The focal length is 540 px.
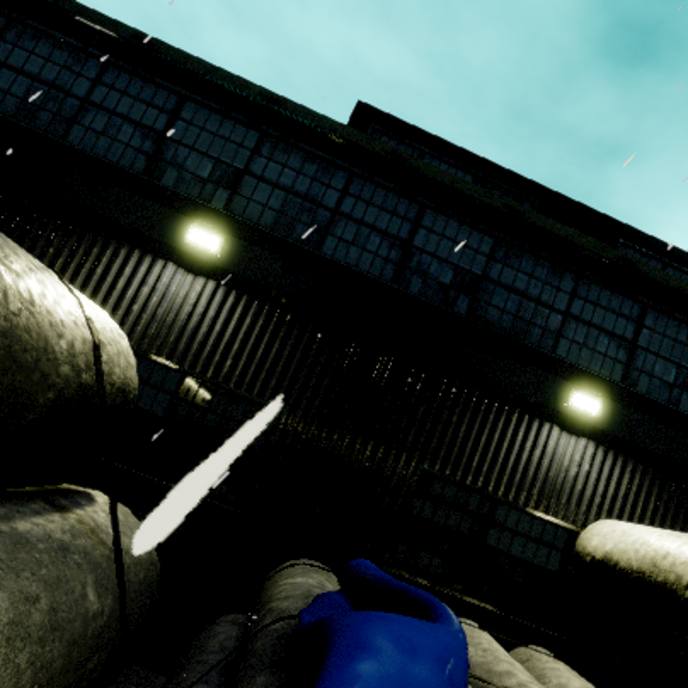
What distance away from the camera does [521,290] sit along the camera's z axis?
8343 mm

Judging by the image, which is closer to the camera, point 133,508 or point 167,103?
point 133,508

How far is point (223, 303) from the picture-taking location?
7.85 m

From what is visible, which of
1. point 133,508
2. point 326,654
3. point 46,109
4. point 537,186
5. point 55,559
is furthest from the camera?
point 537,186

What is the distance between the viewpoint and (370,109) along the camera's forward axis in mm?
12054

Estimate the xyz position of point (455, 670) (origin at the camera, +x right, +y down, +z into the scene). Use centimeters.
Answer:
(63, 182, 286)

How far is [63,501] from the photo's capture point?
4.72 meters

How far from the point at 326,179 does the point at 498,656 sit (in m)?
6.82

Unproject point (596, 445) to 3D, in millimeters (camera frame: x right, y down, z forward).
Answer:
(3794, 1524, 7741)

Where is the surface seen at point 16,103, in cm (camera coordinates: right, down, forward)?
(-458, -336, 844)

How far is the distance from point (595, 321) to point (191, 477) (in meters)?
8.74

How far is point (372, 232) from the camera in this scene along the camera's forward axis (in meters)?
8.38

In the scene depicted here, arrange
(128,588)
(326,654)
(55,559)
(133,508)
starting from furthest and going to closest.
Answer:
(133,508), (128,588), (55,559), (326,654)

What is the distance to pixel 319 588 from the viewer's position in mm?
5449

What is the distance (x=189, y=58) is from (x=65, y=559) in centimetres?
726

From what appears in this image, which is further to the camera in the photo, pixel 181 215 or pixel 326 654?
pixel 181 215

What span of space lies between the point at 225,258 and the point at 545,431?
5.26m

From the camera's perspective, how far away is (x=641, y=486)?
25.1 feet

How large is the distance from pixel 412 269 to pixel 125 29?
5339 millimetres

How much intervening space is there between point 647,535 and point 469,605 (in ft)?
8.34

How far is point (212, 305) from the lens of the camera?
25.7 feet

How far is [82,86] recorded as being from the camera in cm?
857

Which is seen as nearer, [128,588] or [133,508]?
[128,588]
